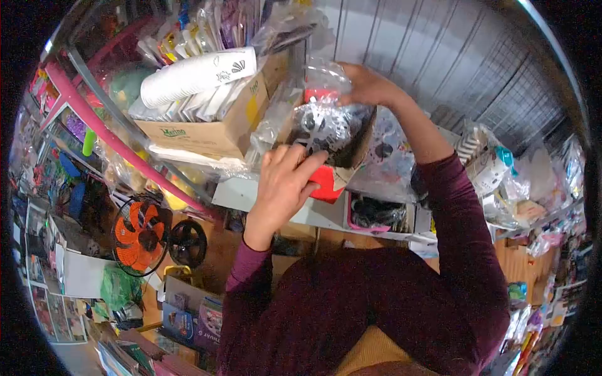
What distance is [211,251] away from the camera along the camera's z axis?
1357 mm

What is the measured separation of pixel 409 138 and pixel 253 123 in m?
0.303

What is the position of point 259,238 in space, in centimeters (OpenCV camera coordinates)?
(-7.0, 7.5, 29.5)

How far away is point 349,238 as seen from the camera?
143.8 cm

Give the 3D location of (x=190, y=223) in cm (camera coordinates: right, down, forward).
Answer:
(-93.9, 27.2, 138.7)

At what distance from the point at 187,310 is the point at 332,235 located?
117.2 cm

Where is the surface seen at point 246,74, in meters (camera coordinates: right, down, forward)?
(-0.092, -0.188, 0.258)

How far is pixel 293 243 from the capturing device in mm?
1059

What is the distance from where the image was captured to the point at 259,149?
0.393 m

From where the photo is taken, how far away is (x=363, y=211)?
0.647m

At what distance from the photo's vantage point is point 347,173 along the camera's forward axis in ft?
0.889

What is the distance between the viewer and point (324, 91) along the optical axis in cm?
31.8

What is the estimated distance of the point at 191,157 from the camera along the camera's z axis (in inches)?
16.05

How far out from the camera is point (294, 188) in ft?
0.855
